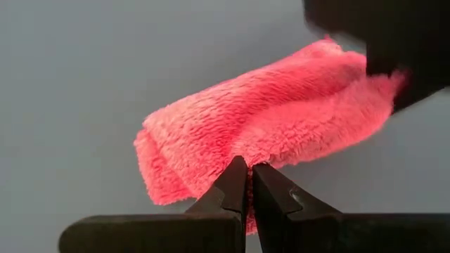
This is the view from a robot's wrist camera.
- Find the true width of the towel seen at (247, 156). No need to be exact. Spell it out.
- five centimetres
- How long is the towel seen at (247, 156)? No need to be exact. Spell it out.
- thirteen centimetres
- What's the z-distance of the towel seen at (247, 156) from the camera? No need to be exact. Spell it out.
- ten centimetres
